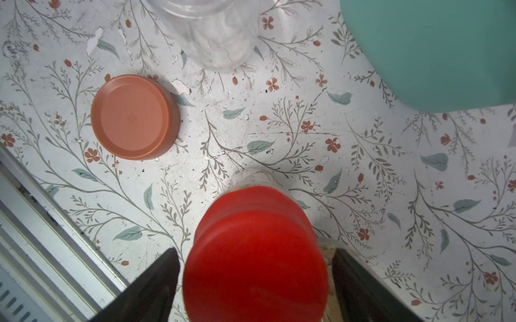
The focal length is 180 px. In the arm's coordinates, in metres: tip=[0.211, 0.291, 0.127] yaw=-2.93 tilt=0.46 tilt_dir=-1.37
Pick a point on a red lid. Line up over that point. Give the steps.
Red lid: pixel (251, 250)
Going straight down, the gripper lands at: (257, 260)
Error right in the image ~ -0.003 m
Error up in the image ~ 0.015 m
Image right, in the arm's axes = (cos(yaw), sin(yaw)) = (cos(-2.93), sin(-2.93)) = (-0.978, -0.210)
Image up, in the arm's axes = (-sin(yaw), cos(yaw)) = (0.210, -0.978)
Move = error right * image right + error up * image up = -0.003 * (-0.978, -0.210) + 0.015 * (0.210, -0.978) = (0.006, -0.014) m
Target = tip + move = (0.211, 0.291) + (0.006, -0.014) = (0.217, 0.277) m
Length of the move = sqrt(0.006**2 + (-0.014)**2) = 0.015 m
Lined up before the move (within 0.02 m)? 0.015 < 0.02, so yes
